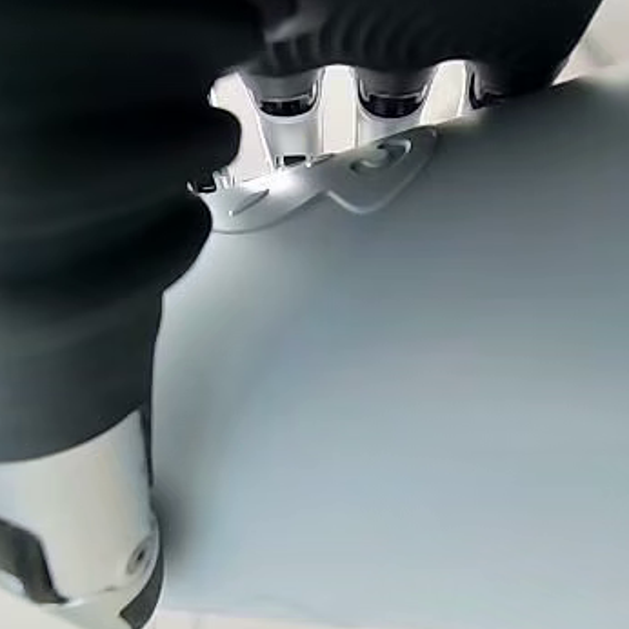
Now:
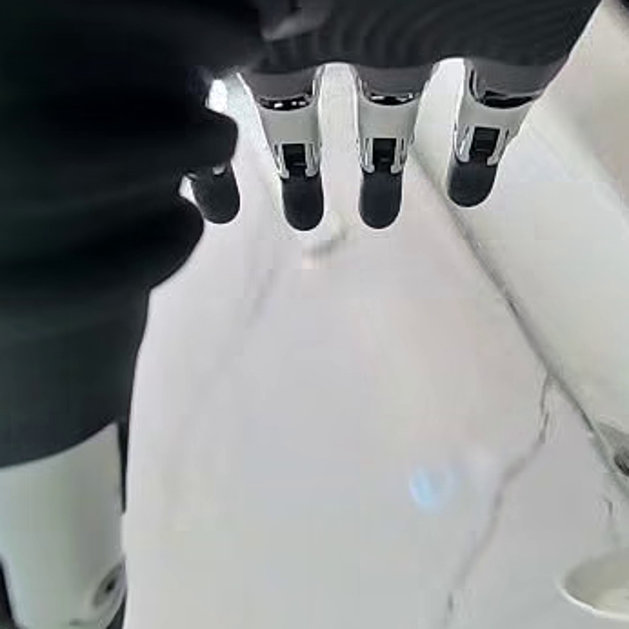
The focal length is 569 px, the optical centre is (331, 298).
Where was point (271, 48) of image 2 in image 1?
on the gripper
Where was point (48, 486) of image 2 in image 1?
on the gripper
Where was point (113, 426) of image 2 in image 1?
on the gripper
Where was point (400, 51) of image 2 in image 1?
on the gripper
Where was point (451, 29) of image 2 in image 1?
on the gripper
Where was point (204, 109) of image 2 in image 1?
on the gripper
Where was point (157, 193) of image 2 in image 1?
on the gripper
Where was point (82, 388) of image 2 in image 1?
on the gripper
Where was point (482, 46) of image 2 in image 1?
on the gripper
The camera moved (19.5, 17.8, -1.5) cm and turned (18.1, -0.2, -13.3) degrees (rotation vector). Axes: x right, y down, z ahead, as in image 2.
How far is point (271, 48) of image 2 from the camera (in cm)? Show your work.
In image 1: it moves with the camera, so can't triangulate
Estimated depth: about 9.0 cm
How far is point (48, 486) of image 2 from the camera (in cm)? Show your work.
In image 1: it moves with the camera, so can't triangulate
Estimated depth: about 6.6 cm
